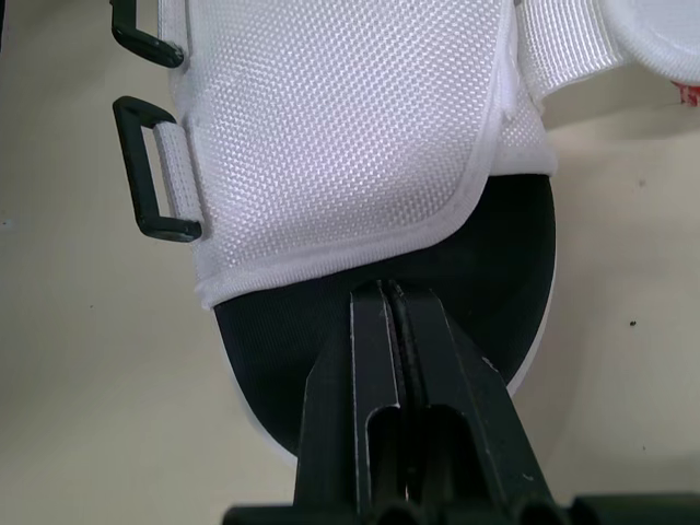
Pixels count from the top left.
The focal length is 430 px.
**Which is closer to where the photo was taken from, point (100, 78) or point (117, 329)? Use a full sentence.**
In this photo, of point (100, 78) and point (117, 329), the one closer to the camera is point (117, 329).

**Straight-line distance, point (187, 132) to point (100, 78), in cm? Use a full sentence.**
Measured point to point, point (187, 132) and point (100, 78) are 10.3 cm apart.

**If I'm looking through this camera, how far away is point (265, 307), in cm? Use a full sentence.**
Point (265, 307) is at a depth of 10.7 cm.

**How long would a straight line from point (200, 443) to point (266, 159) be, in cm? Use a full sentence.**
From point (200, 443) to point (266, 159) it is 7.9 cm.

